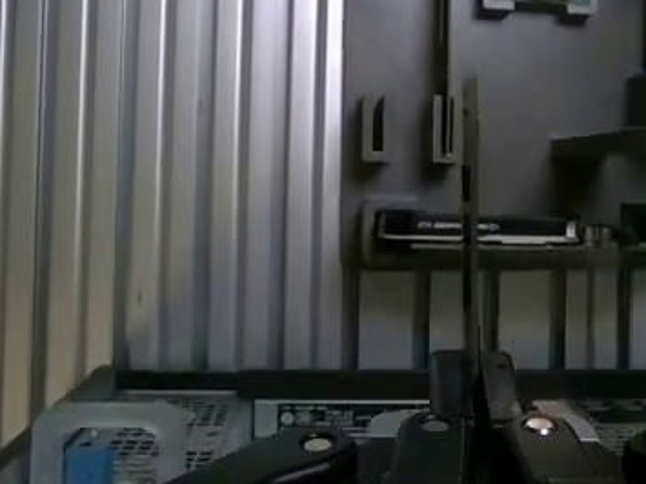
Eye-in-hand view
ok so pixel column 308, row 359 and pixel column 361, row 463, which one is further away from the camera in this shot
=> pixel column 308, row 359
depth from camera for pixel column 28, row 159
=> 389mm
How far from the camera would you say pixel column 521, row 241 is?
=> 315mm
Give me the depth of pixel column 612, row 64.
=> 382mm
Find the distance between pixel column 413, row 80 and the camera.
=> 380mm
What's the range from the camera to pixel column 64, row 20?
=> 384mm
